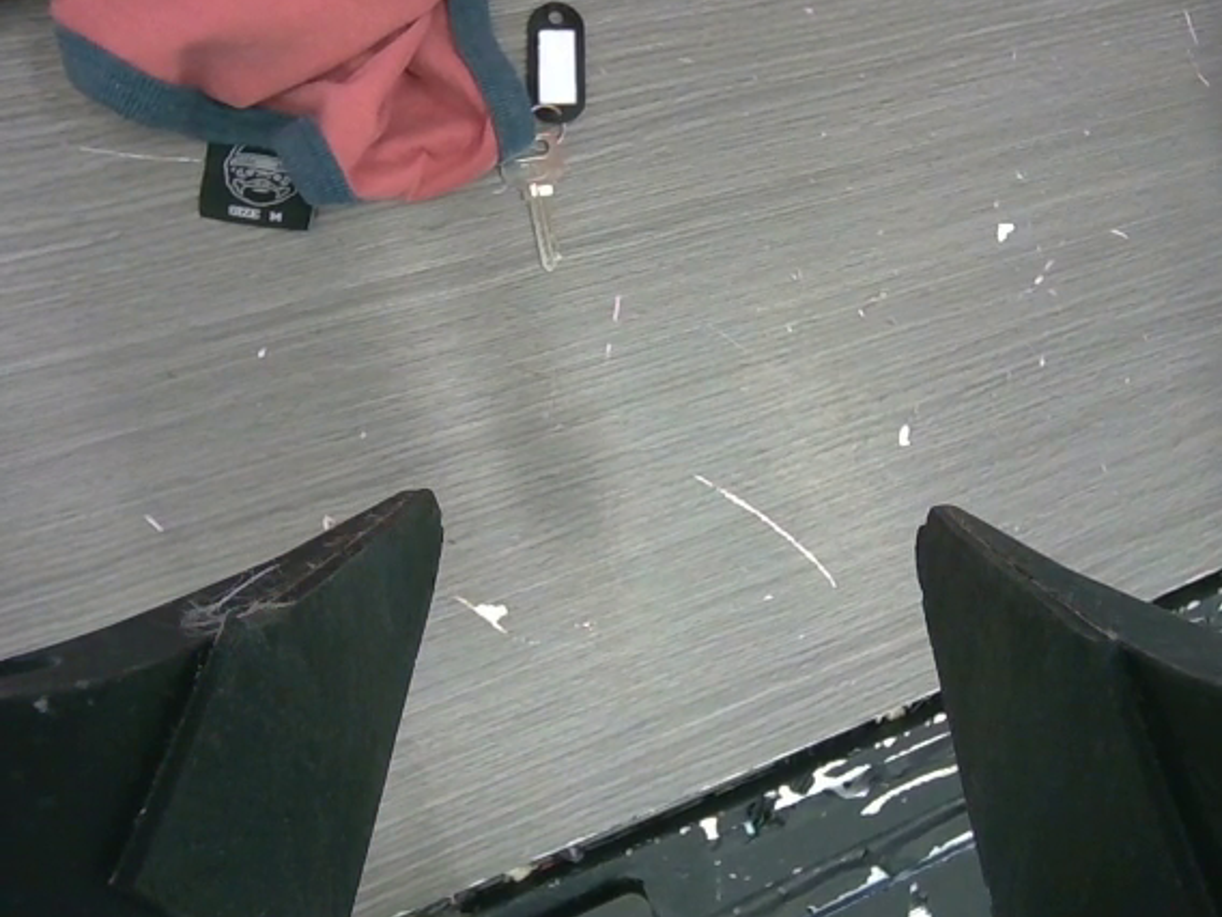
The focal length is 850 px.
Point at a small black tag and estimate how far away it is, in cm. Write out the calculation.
Location: (246, 184)
Edge pixels: (253, 225), (264, 149)
Apparent size = √((264 − 253)² + (225 − 149)²) = 77 px
Physical size ≈ 2.8 cm
Depth = focal length × physical size / apparent size = 850 × 2.8 / 77 = 30.9 cm
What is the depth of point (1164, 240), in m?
0.409
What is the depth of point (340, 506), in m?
0.309
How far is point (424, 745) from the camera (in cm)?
31.7
